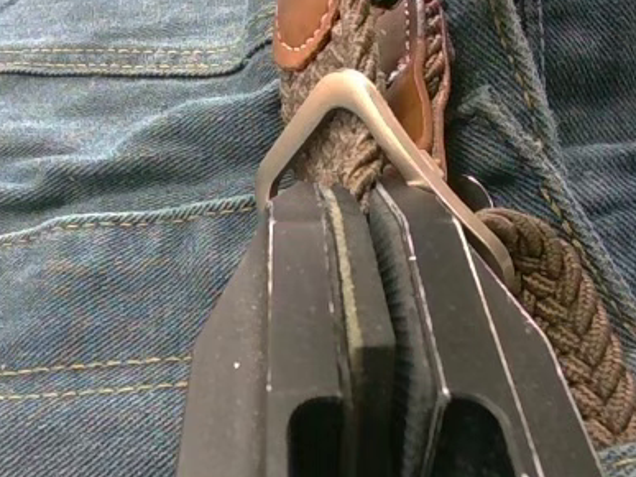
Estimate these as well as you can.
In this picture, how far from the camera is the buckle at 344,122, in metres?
The depth is 0.104 metres.
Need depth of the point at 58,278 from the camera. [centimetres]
The point at 58,278 sits about 15.0 centimetres away.
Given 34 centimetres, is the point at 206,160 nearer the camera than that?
Yes
